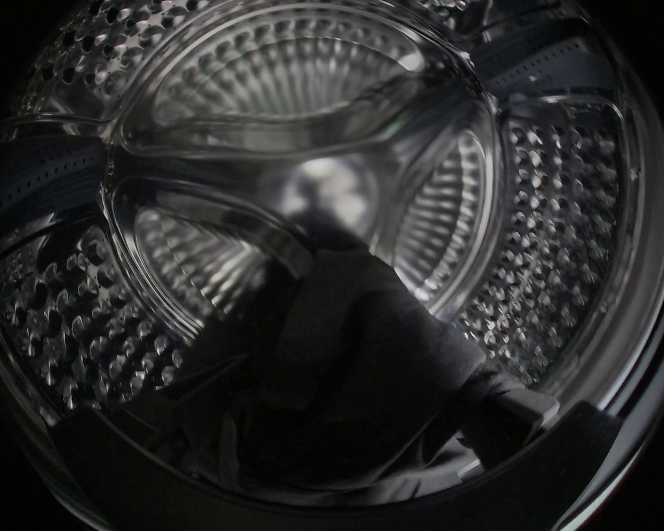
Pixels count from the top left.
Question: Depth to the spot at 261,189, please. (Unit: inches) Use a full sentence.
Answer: Measured from the camera, the spot at 261,189 is 5.3 in away.

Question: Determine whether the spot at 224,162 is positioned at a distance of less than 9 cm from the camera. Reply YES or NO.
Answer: NO

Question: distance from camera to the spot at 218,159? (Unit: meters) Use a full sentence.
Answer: Looking through the camera, the spot at 218,159 is about 0.122 m away.

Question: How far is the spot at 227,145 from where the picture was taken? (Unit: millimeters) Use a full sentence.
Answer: In this image, the depth of the spot at 227,145 is roughly 119 mm.

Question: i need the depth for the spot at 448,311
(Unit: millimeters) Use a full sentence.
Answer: The spot at 448,311 is at a depth of 236 mm.

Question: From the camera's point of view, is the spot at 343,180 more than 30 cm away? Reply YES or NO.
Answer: NO

